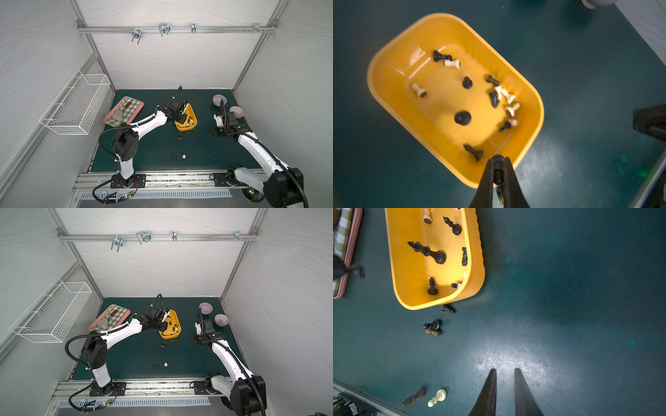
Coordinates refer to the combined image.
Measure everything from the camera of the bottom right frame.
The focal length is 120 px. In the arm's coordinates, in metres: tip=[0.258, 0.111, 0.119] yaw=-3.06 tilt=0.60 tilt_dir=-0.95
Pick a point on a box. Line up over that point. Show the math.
Box: pixel (404, 262)
Where the gripper would land: (523, 344)
Offset right in the picture: about -0.223 m
Offset up in the picture: about 0.143 m
Picture right, in the arm's axes = (cos(yaw), sin(yaw)) = (cos(-3.06), sin(-3.06)) = (-0.997, -0.082)
Picture up, in the arm's axes = (-sin(yaw), cos(yaw)) = (0.082, -0.997)
Move = offset right * picture right + offset up * picture up = -0.223 * (-0.997, -0.082) + 0.143 * (0.082, -0.997) = (0.234, -0.124) m
New position = tip + move = (0.258, 0.111) + (0.234, -0.124) = (0.492, -0.013) m
Length of the move = sqrt(0.234^2 + (-0.124)^2) = 0.265 m
Lined up before the move (within 0.02 m)? 0.265 >= 0.02, so no
